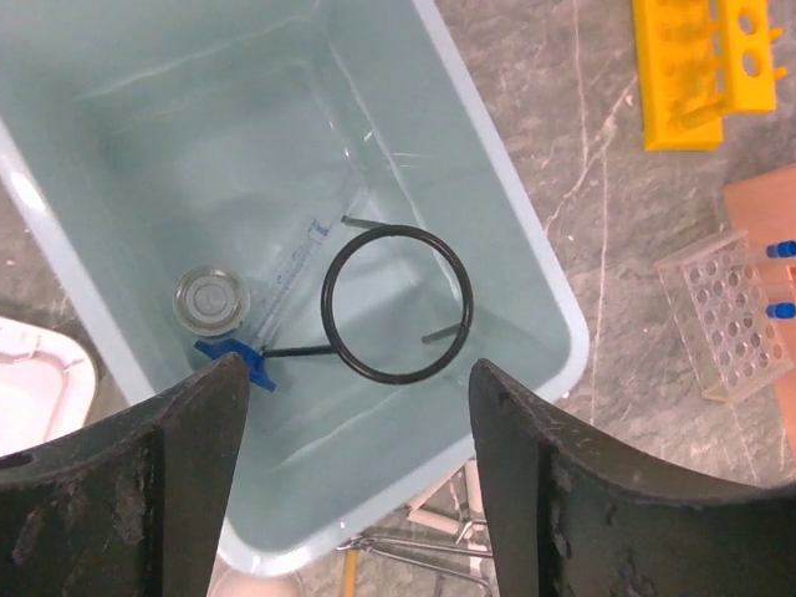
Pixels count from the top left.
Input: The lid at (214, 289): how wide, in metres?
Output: About 0.039 metres
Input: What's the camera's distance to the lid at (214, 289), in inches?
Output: About 11.3 inches
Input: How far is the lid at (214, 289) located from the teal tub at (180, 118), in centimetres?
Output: About 15.1 centimetres
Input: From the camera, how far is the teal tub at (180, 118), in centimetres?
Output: About 36.8 centimetres
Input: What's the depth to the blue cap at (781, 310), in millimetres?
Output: About 404 millimetres
